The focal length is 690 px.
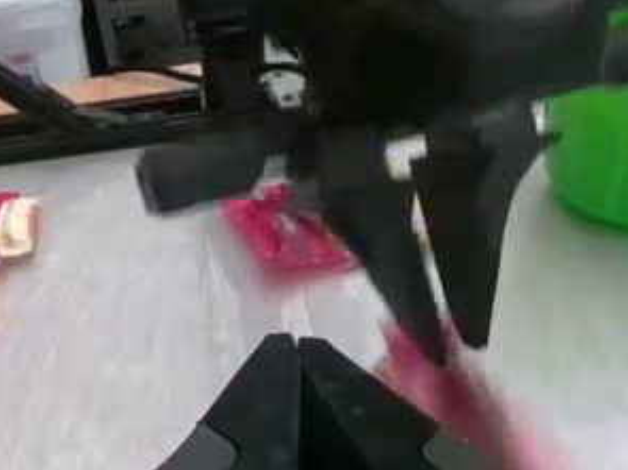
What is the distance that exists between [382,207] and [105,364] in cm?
21.9

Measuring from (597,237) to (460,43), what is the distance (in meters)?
0.32

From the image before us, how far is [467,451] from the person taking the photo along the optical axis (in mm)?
71

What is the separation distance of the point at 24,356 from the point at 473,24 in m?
0.31

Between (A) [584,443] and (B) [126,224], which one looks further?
(B) [126,224]

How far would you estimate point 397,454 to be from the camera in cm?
6.9

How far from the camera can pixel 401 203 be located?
22.3 centimetres

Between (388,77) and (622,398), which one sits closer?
(388,77)

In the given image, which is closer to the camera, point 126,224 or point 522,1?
point 522,1

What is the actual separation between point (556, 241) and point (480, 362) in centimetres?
12.7

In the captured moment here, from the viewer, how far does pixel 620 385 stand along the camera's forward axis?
0.36 m

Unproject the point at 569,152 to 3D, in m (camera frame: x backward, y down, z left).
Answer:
(-0.450, -0.051, -0.156)

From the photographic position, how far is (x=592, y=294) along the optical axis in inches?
16.40

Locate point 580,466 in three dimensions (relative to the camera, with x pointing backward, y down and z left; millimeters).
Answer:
(-319, 103, -116)

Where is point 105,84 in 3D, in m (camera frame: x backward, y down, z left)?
(-0.706, -0.159, 0.220)

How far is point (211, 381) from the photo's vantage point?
1.184 feet

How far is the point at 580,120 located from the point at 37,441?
353 millimetres

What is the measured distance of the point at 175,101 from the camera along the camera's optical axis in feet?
2.08

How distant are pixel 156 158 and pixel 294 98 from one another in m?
0.43

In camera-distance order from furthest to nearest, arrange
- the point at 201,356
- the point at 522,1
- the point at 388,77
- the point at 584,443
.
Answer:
the point at 201,356, the point at 584,443, the point at 388,77, the point at 522,1

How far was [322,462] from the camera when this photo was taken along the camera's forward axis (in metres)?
0.08

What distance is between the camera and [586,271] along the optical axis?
0.43 m

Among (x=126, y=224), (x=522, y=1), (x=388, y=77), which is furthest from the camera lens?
(x=126, y=224)
